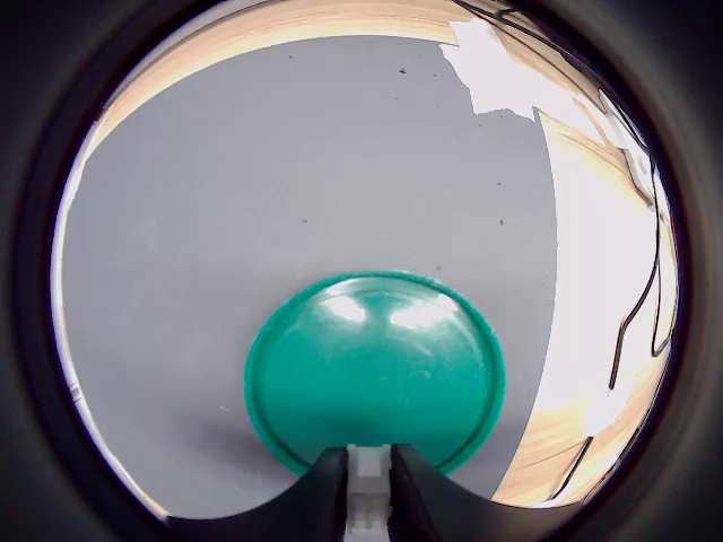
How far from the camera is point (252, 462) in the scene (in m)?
0.103

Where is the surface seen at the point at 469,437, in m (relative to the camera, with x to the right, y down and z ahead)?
(0.038, 0.057, 0.095)

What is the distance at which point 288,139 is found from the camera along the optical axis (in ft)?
0.318

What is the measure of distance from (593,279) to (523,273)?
0.041 meters

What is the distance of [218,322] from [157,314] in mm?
35

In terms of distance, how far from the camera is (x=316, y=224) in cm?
9.8

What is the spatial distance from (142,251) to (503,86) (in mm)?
170

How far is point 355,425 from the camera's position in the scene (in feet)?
0.318

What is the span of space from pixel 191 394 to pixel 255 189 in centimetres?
8.6

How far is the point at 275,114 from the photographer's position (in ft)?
0.317

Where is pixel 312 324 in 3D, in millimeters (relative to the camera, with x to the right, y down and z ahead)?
(-16, 13, 96)

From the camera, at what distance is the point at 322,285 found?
94 millimetres

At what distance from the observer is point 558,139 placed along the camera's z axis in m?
0.093

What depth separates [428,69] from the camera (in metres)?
0.094

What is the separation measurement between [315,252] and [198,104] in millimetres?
95

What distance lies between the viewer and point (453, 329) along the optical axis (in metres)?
0.094

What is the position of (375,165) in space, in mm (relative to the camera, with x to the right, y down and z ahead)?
(3, -36, 96)

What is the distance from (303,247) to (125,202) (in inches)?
4.12
